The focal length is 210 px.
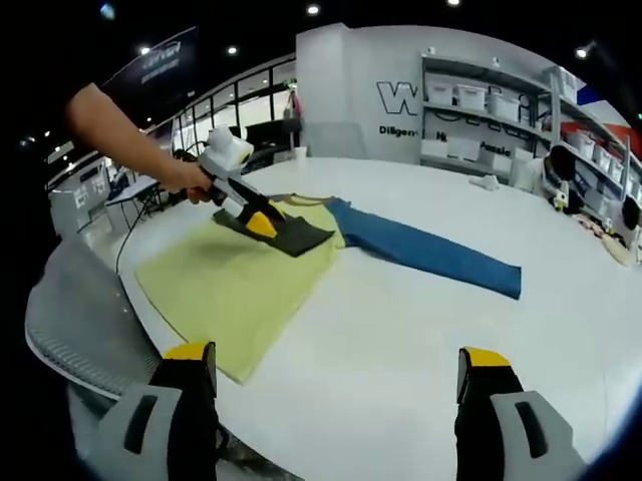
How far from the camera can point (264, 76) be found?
2.91m

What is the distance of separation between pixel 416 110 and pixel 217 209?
8.504 ft

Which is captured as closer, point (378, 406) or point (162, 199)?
point (378, 406)

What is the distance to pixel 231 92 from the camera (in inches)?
130.80

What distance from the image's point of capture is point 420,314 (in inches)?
8.43

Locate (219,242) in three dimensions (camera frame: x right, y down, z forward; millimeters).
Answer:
(-216, -16, 366)

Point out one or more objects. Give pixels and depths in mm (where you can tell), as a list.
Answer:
- grey chair (75,321)
- shirt (226,286): 262 mm

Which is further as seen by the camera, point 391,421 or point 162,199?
point 162,199

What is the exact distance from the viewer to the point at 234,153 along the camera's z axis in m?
0.27

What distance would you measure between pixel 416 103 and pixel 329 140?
163.3cm

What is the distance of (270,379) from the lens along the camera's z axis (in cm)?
15.7

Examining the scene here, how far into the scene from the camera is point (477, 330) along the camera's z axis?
0.598ft

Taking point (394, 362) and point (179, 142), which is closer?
point (394, 362)

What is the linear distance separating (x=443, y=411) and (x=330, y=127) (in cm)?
156.7

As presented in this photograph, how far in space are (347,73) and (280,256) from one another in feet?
9.50

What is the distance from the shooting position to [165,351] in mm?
166

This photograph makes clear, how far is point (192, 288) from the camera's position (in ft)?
0.84

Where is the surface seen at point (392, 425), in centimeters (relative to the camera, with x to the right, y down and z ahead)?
(4.7, 13.6, 11.7)
